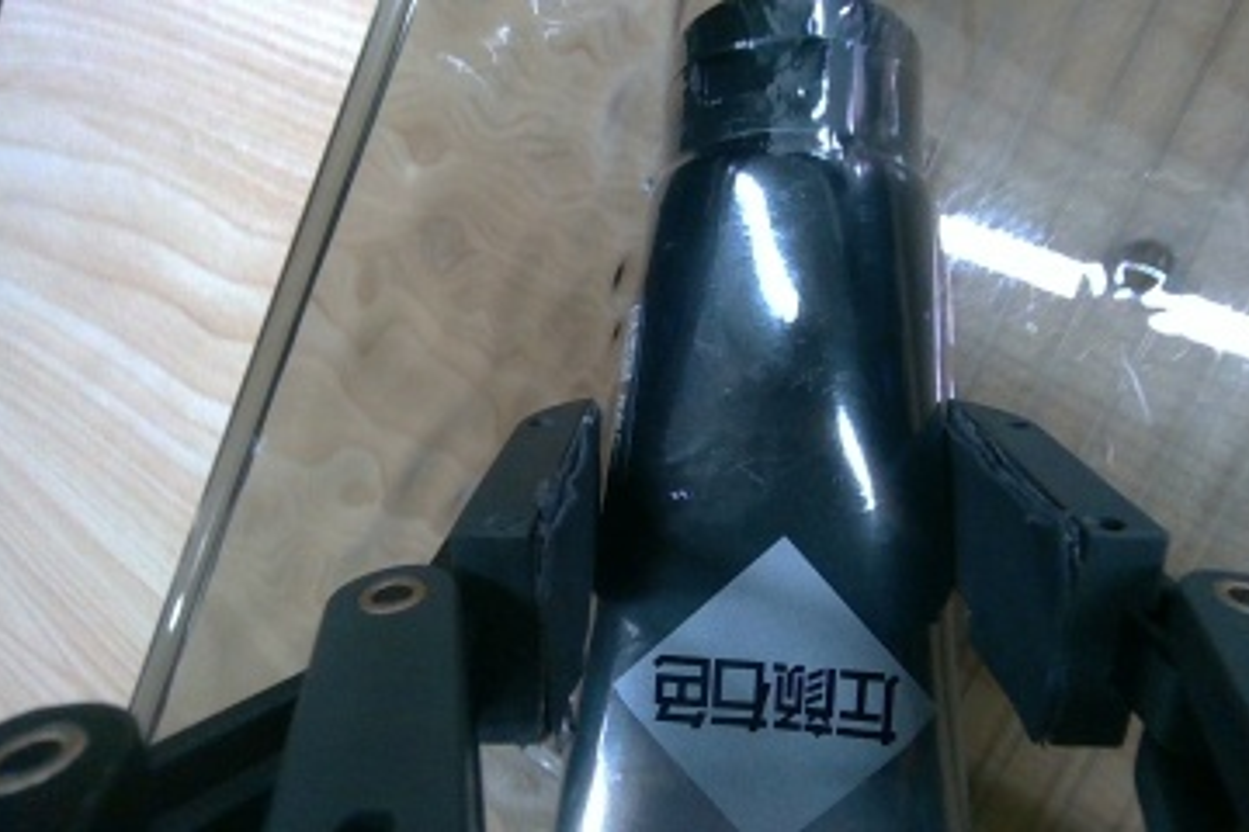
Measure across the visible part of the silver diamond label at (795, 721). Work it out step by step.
True span: about 2.3 cm
Edge pixels: (698, 612), (855, 788)
Apparent span = sqrt((855 - 698)^2 + (788 - 612)^2) = 236 px
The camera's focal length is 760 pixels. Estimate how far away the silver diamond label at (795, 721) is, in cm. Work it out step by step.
Distance = focal length * true span / apparent span = 760 * 2.3 / 236 = 7.4 cm
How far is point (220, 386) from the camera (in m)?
0.188
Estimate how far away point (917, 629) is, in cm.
8.1
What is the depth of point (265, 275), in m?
0.182
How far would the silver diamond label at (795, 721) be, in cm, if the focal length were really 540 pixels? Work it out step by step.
Distance = focal length * true span / apparent span = 540 * 2.3 / 236 = 5.3 cm
